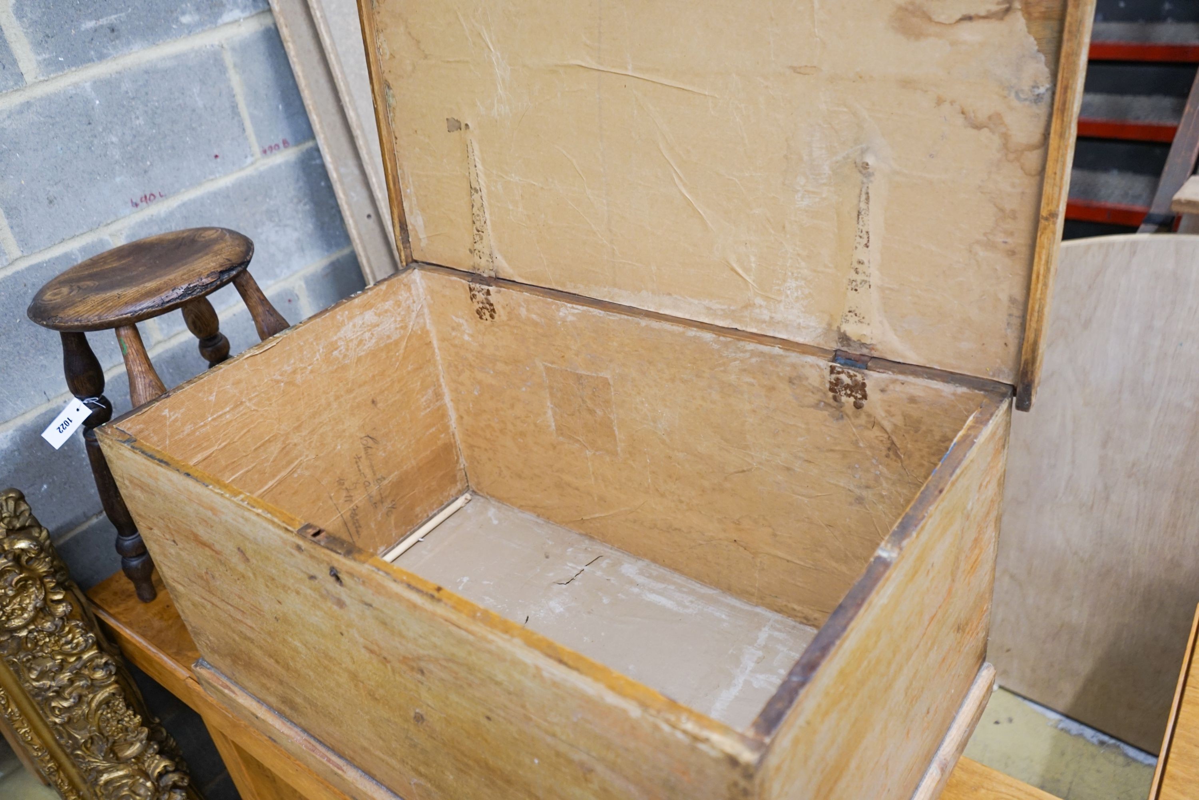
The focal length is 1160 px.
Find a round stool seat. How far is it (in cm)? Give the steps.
Pixel: (140, 279)
Opposite edges: (30, 315), (253, 243)
Apparent size = √((253 - 30)² + (315 - 243)²) = 234 px
Real size ≈ 29.1 cm
Depth = focal length · real size / apparent size = 1160 · 29.1 / 234 = 144.3 cm
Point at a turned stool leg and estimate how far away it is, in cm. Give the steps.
Pixel: (104, 482)
Opposite edges: (71, 334), (145, 602)
Apparent size = √((145 - 71)² + (602 - 334)²) = 278 px
Real size ≈ 35.9 cm
Depth = focal length · real size / apparent size = 1160 · 35.9 / 278 = 149.8 cm
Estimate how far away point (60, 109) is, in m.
1.608
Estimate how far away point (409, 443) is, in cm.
170.1
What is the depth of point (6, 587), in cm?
150.3
